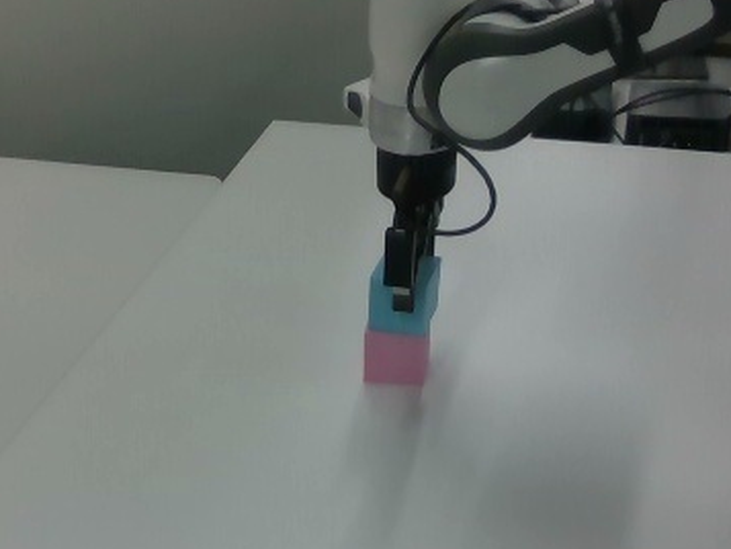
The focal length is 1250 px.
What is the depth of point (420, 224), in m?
1.20
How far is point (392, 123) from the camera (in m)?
1.13
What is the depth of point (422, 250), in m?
1.21
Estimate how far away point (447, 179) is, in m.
1.17
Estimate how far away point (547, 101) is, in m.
0.97
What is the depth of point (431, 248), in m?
1.30
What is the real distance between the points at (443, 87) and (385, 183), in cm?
19.5
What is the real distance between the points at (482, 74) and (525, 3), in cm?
9.2
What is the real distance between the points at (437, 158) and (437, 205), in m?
0.08
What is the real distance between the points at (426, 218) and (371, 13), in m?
0.21
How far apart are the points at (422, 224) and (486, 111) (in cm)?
22.8
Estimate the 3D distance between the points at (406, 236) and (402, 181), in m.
0.05
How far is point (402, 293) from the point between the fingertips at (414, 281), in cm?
6.1
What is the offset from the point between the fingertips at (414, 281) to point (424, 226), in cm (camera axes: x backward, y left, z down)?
7.7, 0.4, -4.2
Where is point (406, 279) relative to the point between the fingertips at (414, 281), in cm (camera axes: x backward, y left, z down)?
8.5, 2.3, 1.0
